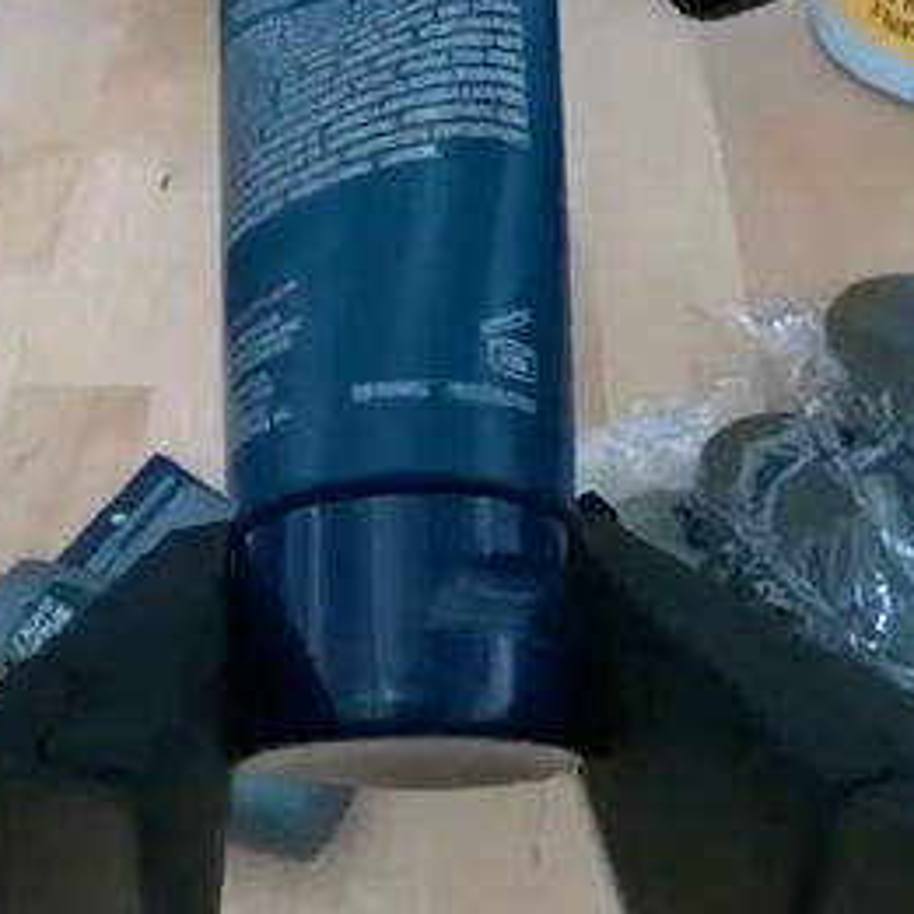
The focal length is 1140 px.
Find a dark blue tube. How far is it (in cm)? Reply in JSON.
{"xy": [397, 257], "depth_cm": 10.0}
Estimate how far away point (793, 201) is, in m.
0.383
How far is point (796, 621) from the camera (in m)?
0.273
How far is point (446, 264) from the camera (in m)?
0.099
